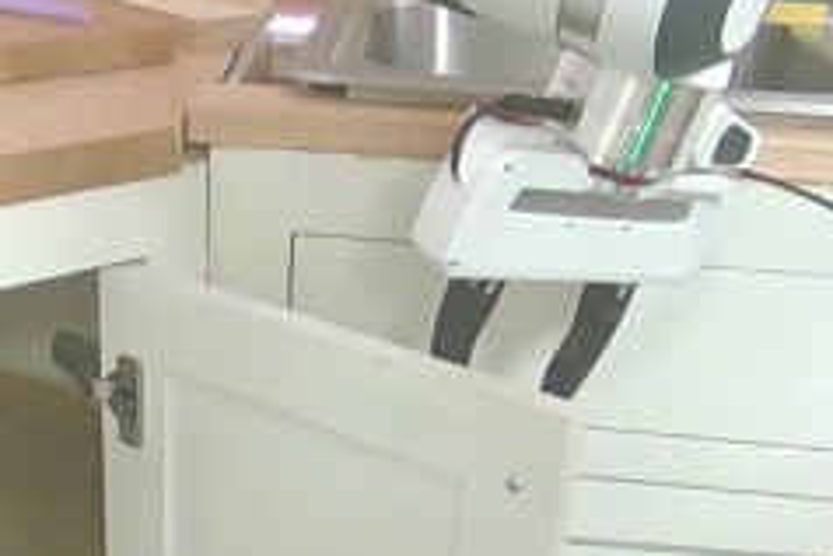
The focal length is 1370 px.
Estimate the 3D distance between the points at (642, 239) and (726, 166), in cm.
5.8
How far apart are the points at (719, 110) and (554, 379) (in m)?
0.191
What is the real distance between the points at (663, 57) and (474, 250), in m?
0.147
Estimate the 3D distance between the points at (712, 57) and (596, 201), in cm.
14.5
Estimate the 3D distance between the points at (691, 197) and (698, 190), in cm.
0.6
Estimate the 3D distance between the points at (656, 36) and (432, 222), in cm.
15.7
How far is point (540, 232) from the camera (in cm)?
72.1
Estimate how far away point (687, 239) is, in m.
0.780
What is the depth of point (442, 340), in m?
0.771
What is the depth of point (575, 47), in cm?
61.8
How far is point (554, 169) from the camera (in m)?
0.700
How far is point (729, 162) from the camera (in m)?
0.738
